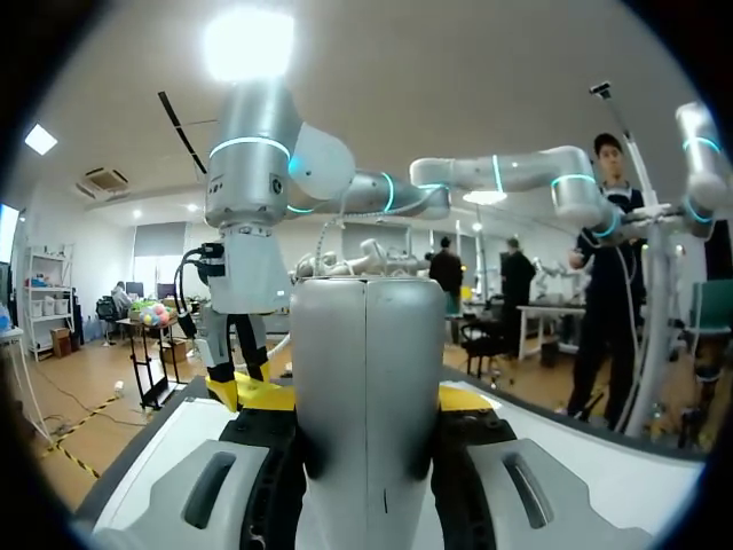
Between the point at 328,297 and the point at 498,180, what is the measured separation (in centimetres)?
58.7

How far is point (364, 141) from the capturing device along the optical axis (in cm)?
244.5

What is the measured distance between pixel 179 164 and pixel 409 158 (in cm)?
309.3

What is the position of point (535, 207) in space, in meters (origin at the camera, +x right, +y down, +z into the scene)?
(3.034, -1.404, 3.612)

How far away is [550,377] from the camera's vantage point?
199.7 cm

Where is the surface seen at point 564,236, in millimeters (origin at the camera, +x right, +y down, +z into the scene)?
(3236, -791, 3095)

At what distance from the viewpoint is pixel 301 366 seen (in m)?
0.07

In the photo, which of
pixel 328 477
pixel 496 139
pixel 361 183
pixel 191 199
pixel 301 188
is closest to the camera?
pixel 328 477

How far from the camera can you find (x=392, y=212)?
512 millimetres

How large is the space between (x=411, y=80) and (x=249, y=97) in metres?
1.99

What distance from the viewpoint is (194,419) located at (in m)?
0.27

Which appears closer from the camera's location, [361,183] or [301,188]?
[301,188]

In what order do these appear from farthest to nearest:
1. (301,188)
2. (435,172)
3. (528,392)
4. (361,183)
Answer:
1. (528,392)
2. (435,172)
3. (361,183)
4. (301,188)

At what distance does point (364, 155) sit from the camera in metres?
2.76

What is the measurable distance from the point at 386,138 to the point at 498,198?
252.6 centimetres

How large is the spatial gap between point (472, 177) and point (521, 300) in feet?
9.21

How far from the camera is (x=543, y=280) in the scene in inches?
116.63

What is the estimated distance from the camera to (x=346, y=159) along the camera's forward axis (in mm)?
305

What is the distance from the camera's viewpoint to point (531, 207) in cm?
368.3

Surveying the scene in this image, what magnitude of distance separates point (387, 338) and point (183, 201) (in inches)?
185.42

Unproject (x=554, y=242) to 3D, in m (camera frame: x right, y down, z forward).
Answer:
(3.148, -0.709, 3.274)

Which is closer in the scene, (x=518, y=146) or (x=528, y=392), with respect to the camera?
(x=528, y=392)
